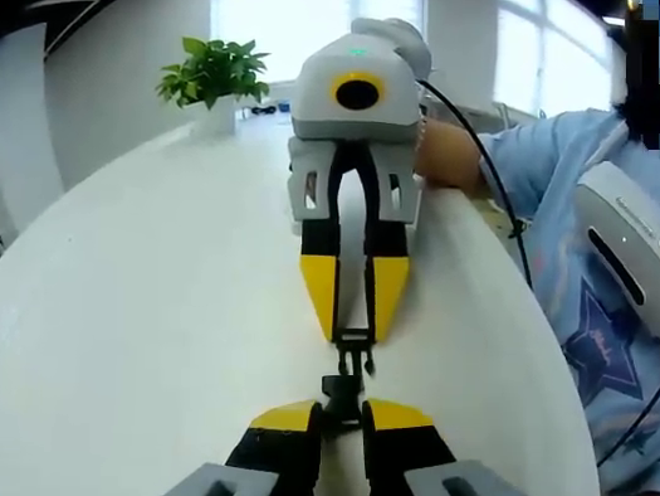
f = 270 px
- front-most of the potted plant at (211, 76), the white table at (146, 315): the white table
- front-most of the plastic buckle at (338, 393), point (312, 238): the plastic buckle at (338, 393)
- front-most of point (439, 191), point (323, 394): point (323, 394)
